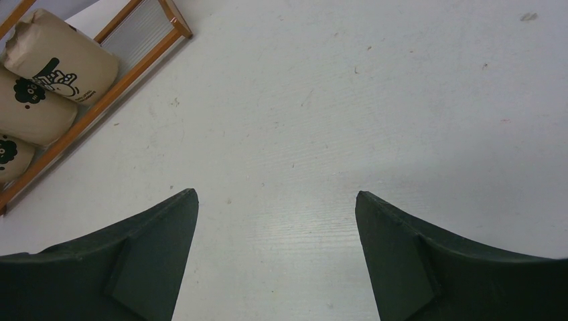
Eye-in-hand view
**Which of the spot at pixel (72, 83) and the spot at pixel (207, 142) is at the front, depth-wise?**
It looks like the spot at pixel (207, 142) is nearer.

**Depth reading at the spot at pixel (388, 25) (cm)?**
Estimated at 29.9cm.

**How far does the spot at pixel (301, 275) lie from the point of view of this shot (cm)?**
Looks like 25.6cm.

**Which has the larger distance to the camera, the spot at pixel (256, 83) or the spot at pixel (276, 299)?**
Farther: the spot at pixel (256, 83)

